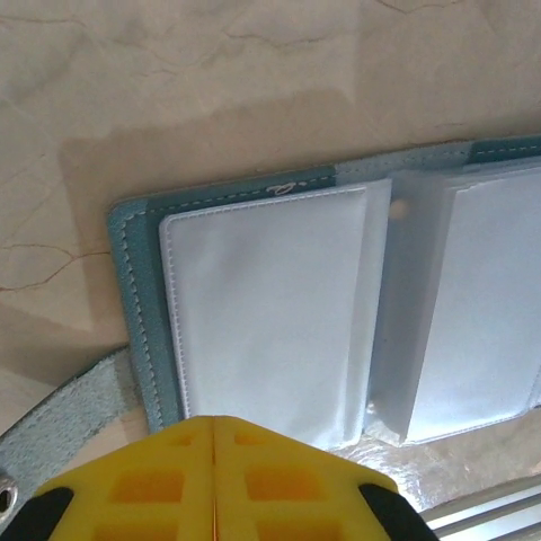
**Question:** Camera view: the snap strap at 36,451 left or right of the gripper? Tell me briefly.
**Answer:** My answer: left.

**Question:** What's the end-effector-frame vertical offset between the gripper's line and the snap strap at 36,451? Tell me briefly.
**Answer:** Around 12 mm down, I think.

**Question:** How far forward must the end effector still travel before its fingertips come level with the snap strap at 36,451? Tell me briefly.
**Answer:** 7 mm.

